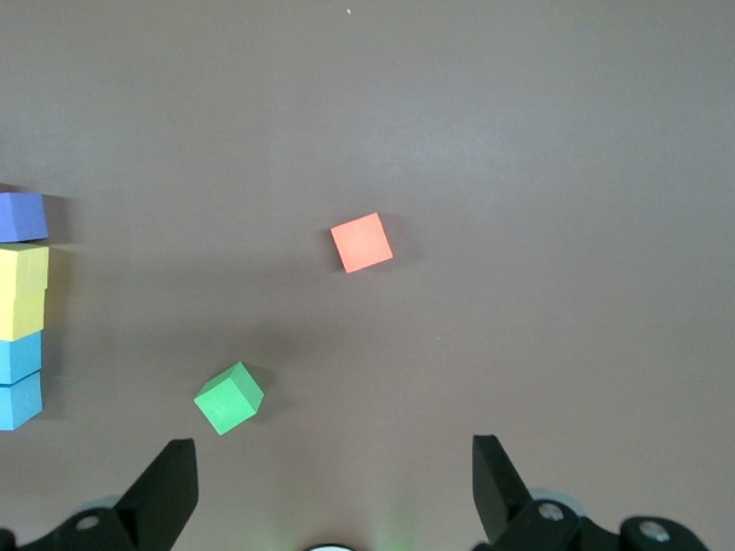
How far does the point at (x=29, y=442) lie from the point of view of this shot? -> 68.9 cm.
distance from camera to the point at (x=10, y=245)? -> 61.1 cm.
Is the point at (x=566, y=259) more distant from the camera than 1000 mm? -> Nope.
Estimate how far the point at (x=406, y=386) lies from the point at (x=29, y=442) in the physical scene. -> 56.5 cm.
